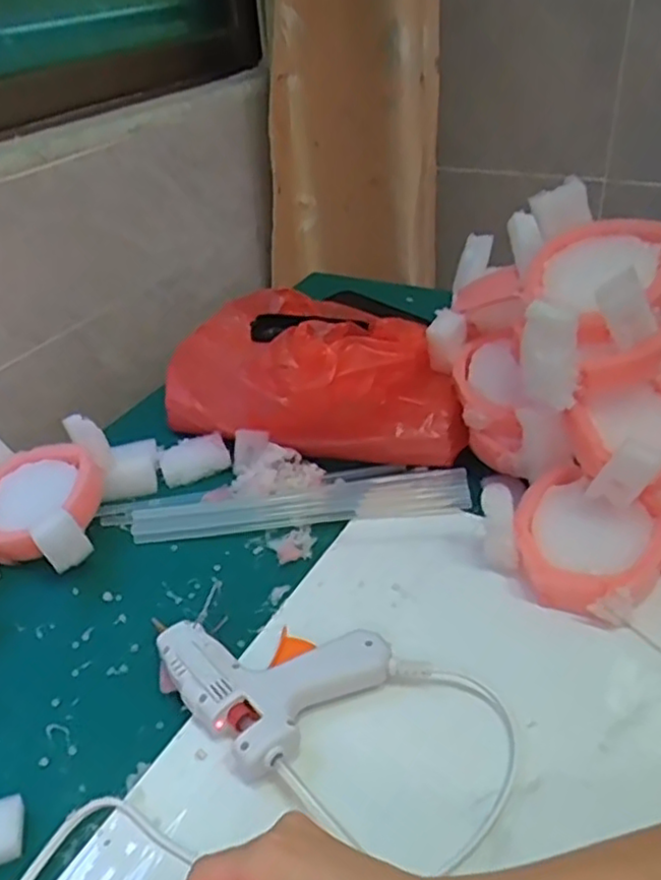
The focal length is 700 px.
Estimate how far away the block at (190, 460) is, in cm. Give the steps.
Opposite edges: (161, 471), (226, 448)
Real size ≈ 6.2 cm
Size in the image = √((226 - 161)² + (471 - 448)²) = 69 px
Depth = focal length × real size / size in the image = 700 × 6.2 / 69 = 62.9 cm
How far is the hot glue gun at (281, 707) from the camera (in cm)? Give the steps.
Opposite edges: (159, 655), (391, 655)
Real size ≈ 14.4 cm
Size in the image = 391 - 159 = 232 px
Depth = focal length × real size / size in the image = 700 × 14.4 / 232 = 43.4 cm
